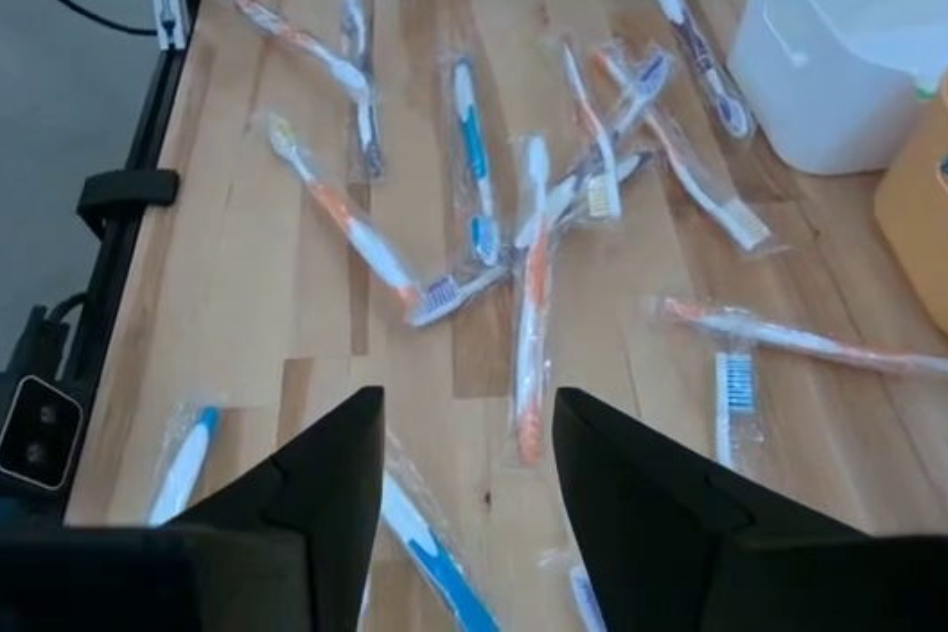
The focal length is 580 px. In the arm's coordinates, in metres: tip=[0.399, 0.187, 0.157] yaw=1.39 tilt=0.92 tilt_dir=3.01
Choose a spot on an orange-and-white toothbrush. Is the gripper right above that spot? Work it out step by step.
Orange-and-white toothbrush: pixel (535, 266)
Where the gripper would land: (464, 560)
Offset right in the image ≈ 0.043 m
Offset up in the image ≈ 0.139 m
Image right, in the arm's axes = (cos(yaw), sin(yaw)) = (cos(1.39), sin(1.39)) = (0.180, 0.984)
Image up, in the arm's axes = (-sin(yaw), cos(yaw)) = (-0.984, 0.180)
Move = offset right × image right + offset up × image up = 0.043 × (0.180, 0.984) + 0.139 × (-0.984, 0.180) = (-0.129, 0.067) m
Target = tip + move = (0.399, 0.187) + (-0.129, 0.067) = (0.270, 0.254) m
Distance to move = √((-0.129)² + 0.067²) = 0.145 m
Lined up (within 0.02 m)? 0.145 ≥ 0.02, so no
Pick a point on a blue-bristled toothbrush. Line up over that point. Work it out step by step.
Blue-bristled toothbrush: pixel (483, 221)
Where the gripper would land: (464, 560)
Offset right in the image ≈ 0.018 m
Offset up in the image ≈ 0.173 m
Image right, in the arm's axes = (cos(yaw), sin(yaw)) = (cos(1.39), sin(1.39)) = (0.180, 0.984)
Image up, in the arm's axes = (-sin(yaw), cos(yaw)) = (-0.984, 0.180)
Move = offset right × image right + offset up × image up = 0.018 × (0.180, 0.984) + 0.173 × (-0.984, 0.180) = (-0.167, 0.049) m
Target = tip + move = (0.399, 0.187) + (-0.167, 0.049) = (0.232, 0.236) m
Distance to move = √((-0.167)² + 0.049²) = 0.174 m
Lined up to begin with (within 0.02 m)? 0.174 ≥ 0.02, so no
